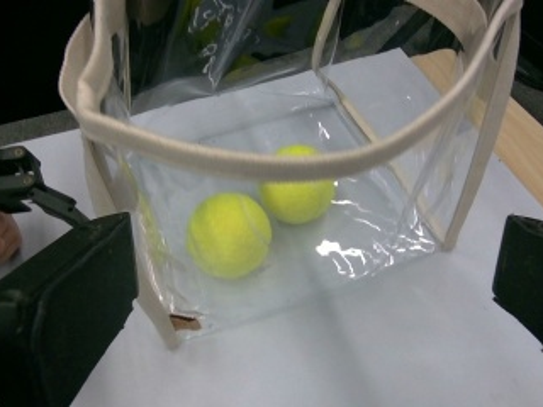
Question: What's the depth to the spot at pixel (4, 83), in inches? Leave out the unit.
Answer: 47.4

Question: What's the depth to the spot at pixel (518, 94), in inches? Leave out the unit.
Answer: 52.2

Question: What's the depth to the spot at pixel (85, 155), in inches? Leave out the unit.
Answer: 5.0

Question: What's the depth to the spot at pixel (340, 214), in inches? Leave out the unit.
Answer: 13.4

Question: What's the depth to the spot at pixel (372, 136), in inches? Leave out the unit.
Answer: 15.3

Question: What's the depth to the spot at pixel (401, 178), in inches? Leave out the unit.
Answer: 14.1

